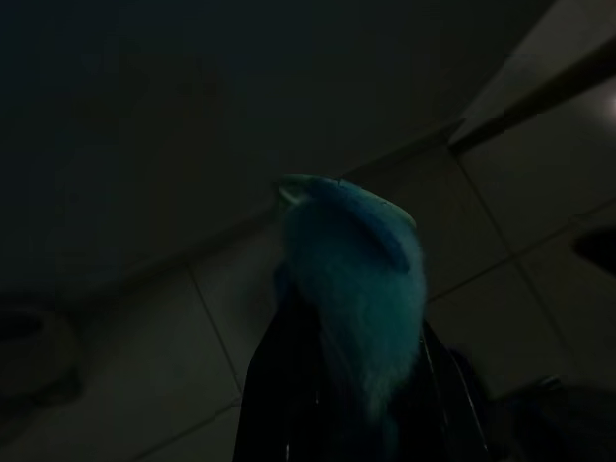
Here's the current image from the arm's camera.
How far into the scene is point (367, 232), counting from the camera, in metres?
0.07 metres
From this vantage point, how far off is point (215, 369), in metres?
0.72 metres
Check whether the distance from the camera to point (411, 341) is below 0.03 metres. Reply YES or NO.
NO
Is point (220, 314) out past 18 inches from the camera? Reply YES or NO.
YES
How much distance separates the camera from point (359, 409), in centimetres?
6 centimetres
